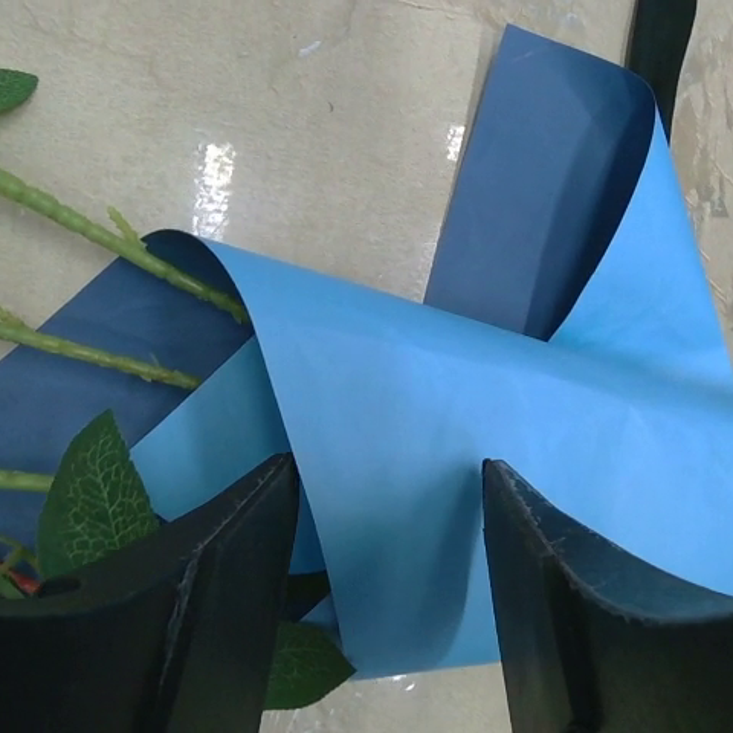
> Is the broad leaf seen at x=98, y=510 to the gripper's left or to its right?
left
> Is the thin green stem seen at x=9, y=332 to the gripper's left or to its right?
left
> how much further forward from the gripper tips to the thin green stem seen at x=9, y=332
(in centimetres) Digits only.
4.2
